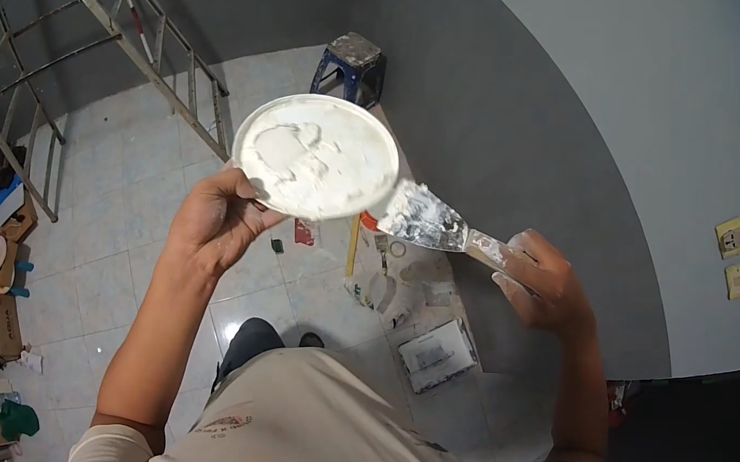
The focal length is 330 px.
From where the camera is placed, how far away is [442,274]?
1727 mm

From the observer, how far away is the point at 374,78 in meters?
1.77

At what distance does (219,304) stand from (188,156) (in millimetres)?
869

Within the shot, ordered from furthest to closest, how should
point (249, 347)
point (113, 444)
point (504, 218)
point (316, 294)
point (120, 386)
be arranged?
point (316, 294), point (504, 218), point (249, 347), point (120, 386), point (113, 444)

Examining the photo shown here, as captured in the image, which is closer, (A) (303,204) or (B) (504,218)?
(A) (303,204)

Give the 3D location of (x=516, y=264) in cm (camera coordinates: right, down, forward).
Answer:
(14.9, 3.3, 31.0)

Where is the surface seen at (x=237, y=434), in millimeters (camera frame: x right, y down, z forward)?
(-106, 173, 225)

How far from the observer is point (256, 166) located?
0.33 m

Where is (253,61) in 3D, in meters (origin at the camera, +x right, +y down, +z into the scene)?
(-0.724, -1.121, 1.868)

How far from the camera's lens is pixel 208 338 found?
139.8 cm

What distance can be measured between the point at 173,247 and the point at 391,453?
10.86 inches

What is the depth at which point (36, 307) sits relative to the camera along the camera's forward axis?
113.5cm

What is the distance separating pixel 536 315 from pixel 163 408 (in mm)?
436

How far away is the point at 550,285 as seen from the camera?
296 millimetres

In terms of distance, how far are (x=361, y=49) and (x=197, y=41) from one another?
1017mm

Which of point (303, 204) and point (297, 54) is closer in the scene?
point (303, 204)

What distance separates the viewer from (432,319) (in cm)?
163.1

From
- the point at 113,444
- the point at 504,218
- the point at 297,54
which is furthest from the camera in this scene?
the point at 297,54

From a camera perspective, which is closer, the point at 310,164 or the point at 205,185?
the point at 205,185

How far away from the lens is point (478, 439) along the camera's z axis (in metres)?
1.48

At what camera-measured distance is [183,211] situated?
27.0cm

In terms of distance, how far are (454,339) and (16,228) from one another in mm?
2593

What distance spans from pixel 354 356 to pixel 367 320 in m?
0.18
